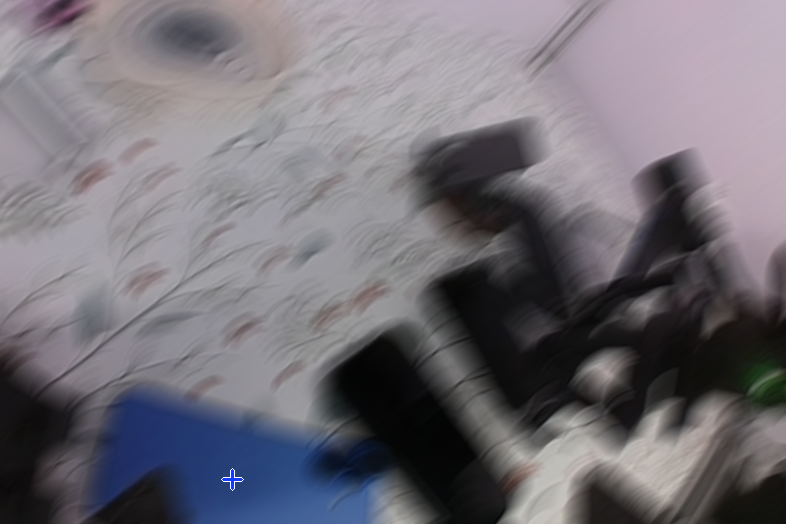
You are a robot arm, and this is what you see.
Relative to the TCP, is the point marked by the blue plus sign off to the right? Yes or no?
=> no
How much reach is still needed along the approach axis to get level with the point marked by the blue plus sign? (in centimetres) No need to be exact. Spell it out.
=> eight centimetres
